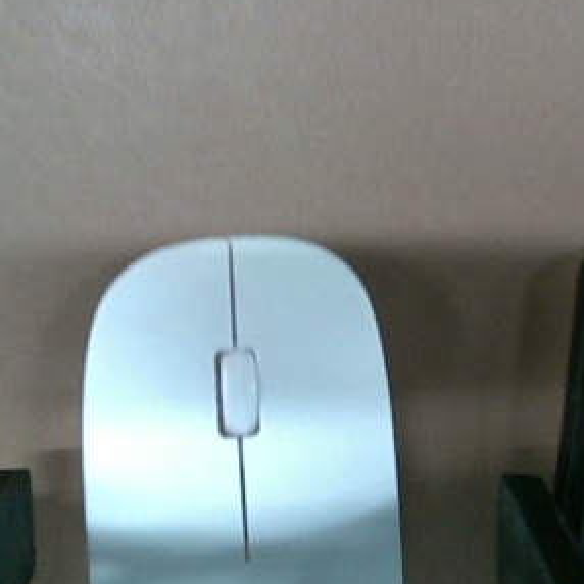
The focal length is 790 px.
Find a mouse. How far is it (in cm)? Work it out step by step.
Pixel: (244, 515)
Edge pixels: (84, 461), (395, 452)
Size in the image = sqrt((395 - 84)^2 + (461 - 452)^2) = 311 px
True size ≈ 5.7 cm
Depth = focal length * true size / size in the image = 790 * 5.7 / 311 = 14.5 cm
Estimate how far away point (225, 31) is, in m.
0.16
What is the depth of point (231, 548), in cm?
14.5
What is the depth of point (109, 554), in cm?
14.4
